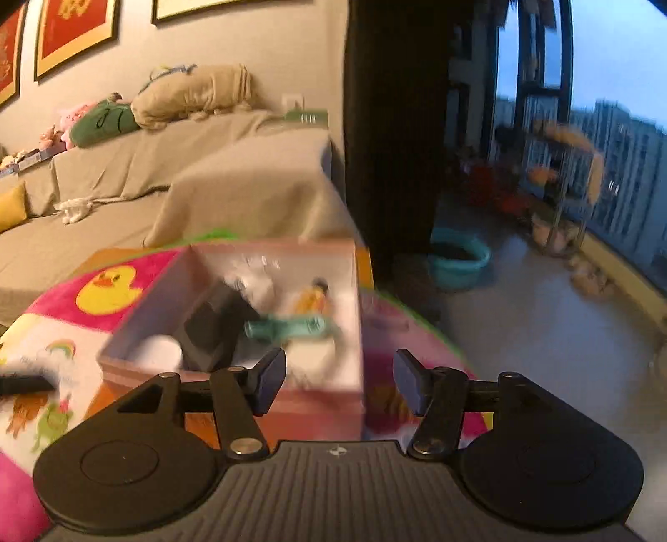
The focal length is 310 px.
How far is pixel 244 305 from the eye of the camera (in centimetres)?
25.4

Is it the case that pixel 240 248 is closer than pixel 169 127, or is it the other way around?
pixel 240 248

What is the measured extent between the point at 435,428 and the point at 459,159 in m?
3.262

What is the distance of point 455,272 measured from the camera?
3.971 feet

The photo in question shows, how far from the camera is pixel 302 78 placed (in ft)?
3.363

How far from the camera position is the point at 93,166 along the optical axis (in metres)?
0.919

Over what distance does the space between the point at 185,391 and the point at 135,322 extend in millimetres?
190

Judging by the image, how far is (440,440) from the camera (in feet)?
0.180

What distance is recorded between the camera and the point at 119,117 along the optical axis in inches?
32.58

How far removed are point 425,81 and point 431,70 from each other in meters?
0.046

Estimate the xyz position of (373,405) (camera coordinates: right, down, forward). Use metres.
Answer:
(0.028, 0.098, 0.232)

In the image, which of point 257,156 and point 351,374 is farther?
point 257,156

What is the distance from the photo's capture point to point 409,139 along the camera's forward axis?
2.696 ft

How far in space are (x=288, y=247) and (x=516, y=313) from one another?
1215mm

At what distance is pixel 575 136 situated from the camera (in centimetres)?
128.4

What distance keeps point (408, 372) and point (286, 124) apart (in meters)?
0.914

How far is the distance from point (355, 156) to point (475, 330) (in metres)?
0.793

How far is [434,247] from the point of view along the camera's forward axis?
1408 mm

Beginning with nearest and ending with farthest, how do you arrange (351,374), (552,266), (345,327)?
(351,374) < (345,327) < (552,266)

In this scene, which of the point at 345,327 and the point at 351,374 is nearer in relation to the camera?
the point at 351,374

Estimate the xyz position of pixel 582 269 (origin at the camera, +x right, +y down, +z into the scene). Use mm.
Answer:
(1425, -71, 1410)

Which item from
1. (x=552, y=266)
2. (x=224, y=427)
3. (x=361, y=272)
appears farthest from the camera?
(x=552, y=266)

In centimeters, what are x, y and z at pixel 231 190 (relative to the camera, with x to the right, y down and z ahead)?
(-16.0, -13.7, 43.4)
